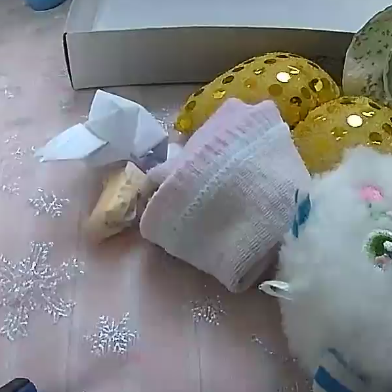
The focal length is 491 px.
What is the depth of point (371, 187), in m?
0.141
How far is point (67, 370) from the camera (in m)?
0.153
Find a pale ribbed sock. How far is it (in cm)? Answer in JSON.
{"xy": [231, 202], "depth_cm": 15.6}
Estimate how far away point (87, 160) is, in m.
0.183
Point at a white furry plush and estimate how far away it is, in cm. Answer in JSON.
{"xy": [381, 274], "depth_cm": 12.2}
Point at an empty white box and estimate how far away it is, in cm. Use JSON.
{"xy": [138, 51], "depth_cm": 23.6}
